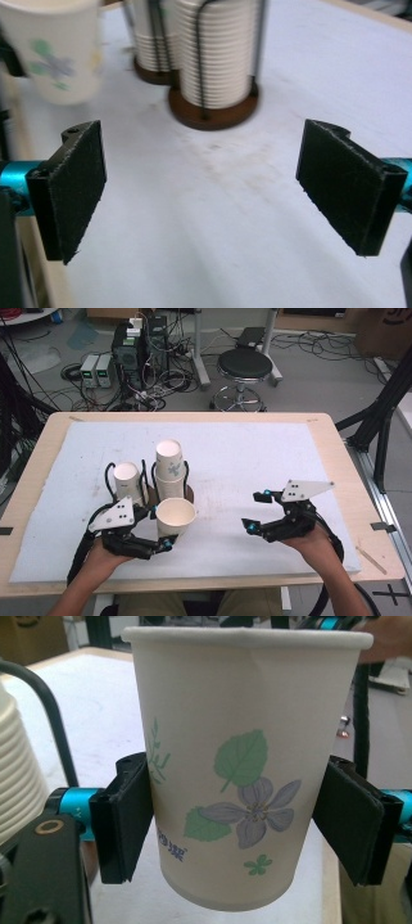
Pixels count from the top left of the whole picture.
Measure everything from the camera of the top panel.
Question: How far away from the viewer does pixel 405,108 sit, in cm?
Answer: ~30.7 centimeters.

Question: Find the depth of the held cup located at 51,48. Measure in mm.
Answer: ~159 millimeters.

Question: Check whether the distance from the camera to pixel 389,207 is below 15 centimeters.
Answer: Yes.

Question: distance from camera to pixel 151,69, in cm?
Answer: ~35.2 centimeters.

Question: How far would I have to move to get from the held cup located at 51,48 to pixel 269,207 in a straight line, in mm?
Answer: ~193 millimeters.

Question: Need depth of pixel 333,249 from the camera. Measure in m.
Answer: ~0.209 meters.

